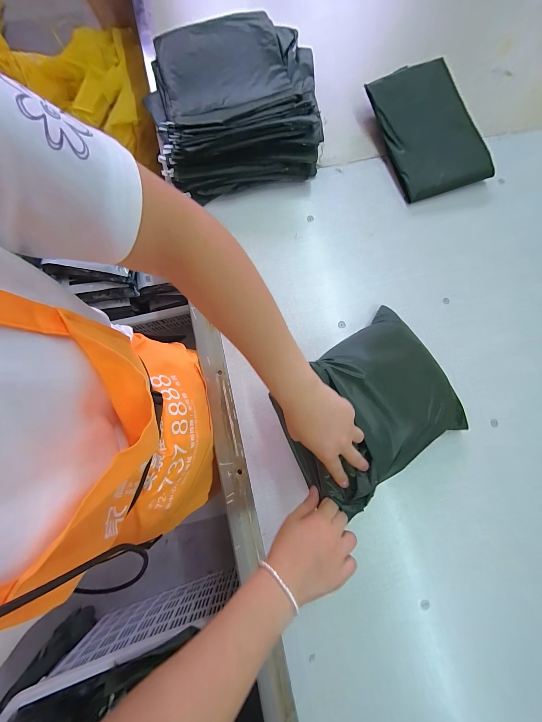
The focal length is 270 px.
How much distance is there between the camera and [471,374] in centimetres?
51.2

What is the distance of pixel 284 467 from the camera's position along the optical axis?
46.8cm

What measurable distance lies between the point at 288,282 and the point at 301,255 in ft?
0.238

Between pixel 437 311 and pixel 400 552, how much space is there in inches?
17.62

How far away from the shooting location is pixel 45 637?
3.211ft

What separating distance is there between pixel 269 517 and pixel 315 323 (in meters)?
0.355

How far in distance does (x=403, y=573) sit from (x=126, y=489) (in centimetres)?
46.8

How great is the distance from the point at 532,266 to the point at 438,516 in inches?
21.15

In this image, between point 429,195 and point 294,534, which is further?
point 429,195

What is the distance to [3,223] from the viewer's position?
0.153 metres

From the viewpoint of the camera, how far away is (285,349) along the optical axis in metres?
0.300

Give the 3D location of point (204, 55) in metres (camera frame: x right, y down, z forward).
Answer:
(-0.144, -0.664, 0.563)

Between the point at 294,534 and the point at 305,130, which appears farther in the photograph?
the point at 305,130

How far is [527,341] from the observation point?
1.687ft

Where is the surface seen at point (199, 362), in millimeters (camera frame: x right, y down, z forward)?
(-135, 2, 501)

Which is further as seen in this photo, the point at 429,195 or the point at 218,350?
the point at 429,195

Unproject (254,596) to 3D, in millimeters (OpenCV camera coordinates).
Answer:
(-17, 238, 273)

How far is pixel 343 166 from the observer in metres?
0.587

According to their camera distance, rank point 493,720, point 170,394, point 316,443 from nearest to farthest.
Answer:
point 316,443 → point 170,394 → point 493,720

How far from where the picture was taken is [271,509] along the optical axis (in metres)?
0.460

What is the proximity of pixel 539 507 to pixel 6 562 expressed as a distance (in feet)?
2.339

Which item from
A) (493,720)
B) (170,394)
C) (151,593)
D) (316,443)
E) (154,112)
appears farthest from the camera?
(151,593)

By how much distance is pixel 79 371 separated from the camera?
185 millimetres
